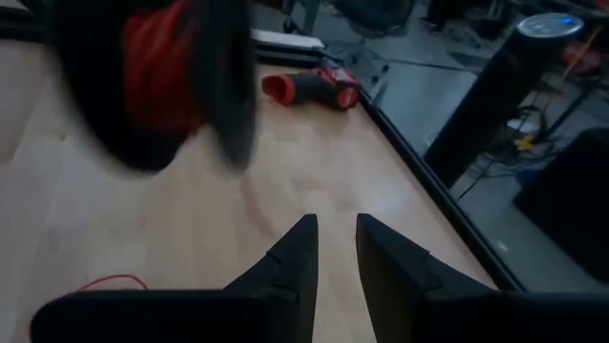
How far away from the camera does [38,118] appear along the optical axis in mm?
372

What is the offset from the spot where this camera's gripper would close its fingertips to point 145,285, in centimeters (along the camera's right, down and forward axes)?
(-15.3, 8.0, 16.0)

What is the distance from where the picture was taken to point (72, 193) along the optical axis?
0.31m

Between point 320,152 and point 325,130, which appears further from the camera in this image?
point 325,130

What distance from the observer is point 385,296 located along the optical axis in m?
0.07

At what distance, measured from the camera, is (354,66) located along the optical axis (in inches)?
113.59

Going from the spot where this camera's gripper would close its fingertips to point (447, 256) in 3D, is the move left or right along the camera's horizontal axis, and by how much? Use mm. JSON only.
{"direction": "right", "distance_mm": 169}

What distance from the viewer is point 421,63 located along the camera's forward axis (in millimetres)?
3513

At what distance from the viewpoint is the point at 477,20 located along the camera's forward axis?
4169 millimetres

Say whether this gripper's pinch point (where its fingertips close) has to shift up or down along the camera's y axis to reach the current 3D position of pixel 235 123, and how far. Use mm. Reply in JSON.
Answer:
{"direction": "up", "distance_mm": 34}

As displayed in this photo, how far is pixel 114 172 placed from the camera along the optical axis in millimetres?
346

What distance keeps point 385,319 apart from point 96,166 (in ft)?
1.24

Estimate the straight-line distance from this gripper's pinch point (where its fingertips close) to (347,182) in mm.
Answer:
339

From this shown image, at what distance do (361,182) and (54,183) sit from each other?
1.205ft

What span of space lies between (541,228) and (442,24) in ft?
12.08

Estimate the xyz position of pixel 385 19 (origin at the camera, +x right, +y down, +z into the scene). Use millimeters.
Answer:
(623, -1215, 2434)

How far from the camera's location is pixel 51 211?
0.29m

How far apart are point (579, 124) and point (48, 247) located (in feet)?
10.86

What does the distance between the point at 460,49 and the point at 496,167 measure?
112.45 inches

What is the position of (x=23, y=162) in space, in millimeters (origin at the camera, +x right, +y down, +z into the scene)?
(-302, -11, 324)

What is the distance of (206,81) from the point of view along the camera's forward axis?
8.3 cm

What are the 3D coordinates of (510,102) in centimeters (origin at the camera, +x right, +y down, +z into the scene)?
(56.0, -19.4, 84.2)

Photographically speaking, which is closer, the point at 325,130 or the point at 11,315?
the point at 11,315

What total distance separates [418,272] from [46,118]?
1.552 feet

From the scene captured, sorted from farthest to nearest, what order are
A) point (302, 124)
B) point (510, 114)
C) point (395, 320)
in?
point (510, 114), point (302, 124), point (395, 320)

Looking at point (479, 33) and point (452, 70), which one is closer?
point (452, 70)

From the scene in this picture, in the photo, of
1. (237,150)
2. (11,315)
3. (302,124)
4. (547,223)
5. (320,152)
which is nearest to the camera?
(237,150)
